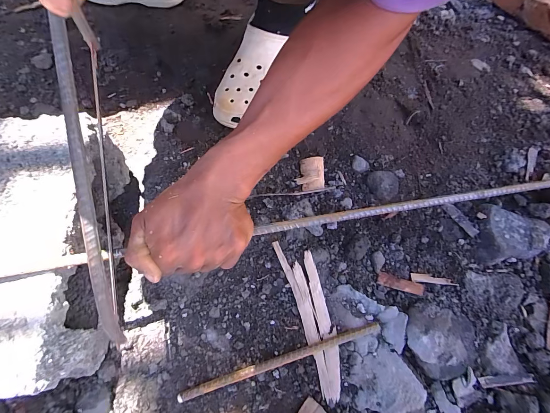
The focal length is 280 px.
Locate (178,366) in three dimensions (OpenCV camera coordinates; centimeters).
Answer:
(-11.6, 19.3, 34.0)

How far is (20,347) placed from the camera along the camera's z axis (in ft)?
0.780

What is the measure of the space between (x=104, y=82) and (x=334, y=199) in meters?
0.481

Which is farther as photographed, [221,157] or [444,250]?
[444,250]

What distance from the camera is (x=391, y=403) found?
1.027 feet

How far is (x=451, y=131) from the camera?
1.415 feet

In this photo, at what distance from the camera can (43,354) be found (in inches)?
9.55

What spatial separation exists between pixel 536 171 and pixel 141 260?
20.36 inches

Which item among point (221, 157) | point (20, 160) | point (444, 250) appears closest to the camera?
point (221, 157)

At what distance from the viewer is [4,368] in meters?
0.233

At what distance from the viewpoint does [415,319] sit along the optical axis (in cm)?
33.4

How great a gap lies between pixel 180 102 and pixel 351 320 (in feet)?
1.411

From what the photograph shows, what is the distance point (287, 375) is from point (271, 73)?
0.337 metres

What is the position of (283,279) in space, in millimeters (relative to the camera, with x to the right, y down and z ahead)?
(12, 96, 370)

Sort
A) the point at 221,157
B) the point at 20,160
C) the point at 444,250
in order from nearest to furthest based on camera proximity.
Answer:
the point at 221,157, the point at 20,160, the point at 444,250

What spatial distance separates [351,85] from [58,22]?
24.1cm

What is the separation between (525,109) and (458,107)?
112 millimetres

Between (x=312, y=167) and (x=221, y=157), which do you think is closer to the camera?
(x=221, y=157)

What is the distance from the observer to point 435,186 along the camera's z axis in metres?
0.399

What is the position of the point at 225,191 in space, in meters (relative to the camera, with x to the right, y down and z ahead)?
(-0.049, -0.015, 0.277)

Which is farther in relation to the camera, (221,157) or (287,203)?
(287,203)

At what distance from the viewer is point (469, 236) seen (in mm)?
369

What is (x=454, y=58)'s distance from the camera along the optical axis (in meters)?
0.494
